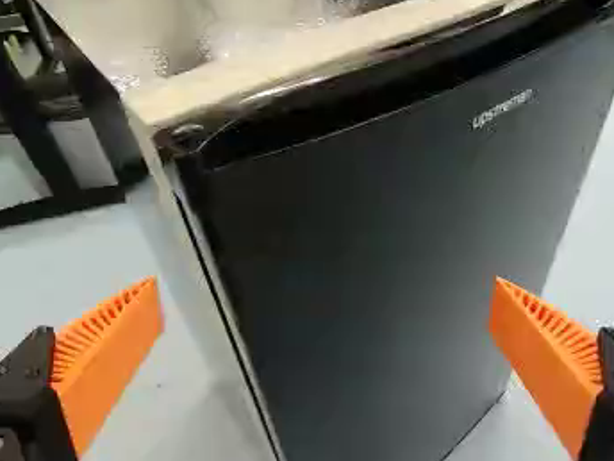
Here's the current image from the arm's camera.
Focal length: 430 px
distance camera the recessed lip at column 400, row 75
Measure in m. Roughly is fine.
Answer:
0.25 metres, roughly.
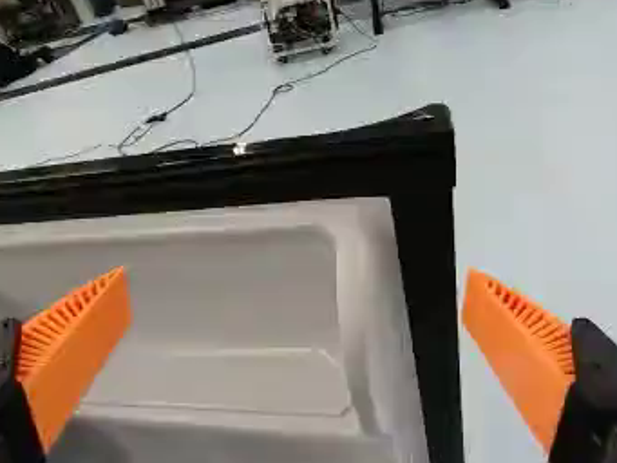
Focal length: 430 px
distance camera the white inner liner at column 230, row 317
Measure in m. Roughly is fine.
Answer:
0.30 metres, roughly.
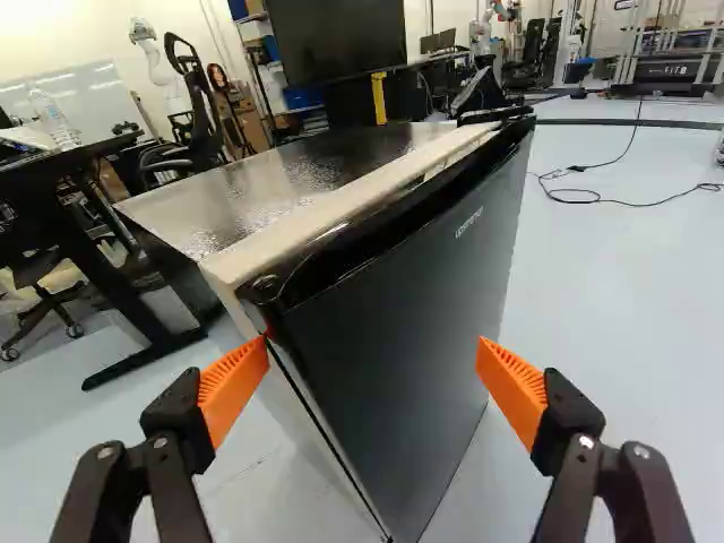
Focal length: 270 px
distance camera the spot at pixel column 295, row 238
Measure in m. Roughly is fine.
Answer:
0.18 metres, roughly.
